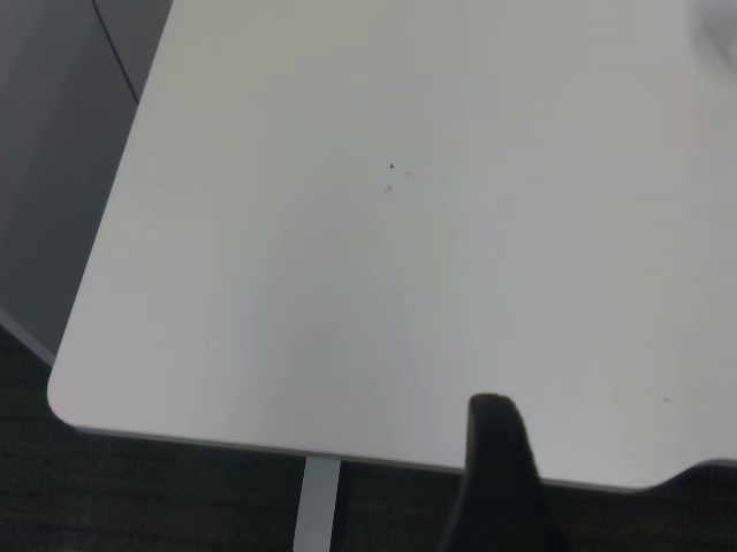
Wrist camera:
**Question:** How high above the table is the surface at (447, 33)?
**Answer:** It's 0.0 inches up.

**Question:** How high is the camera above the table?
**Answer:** It's 18.1 inches up.

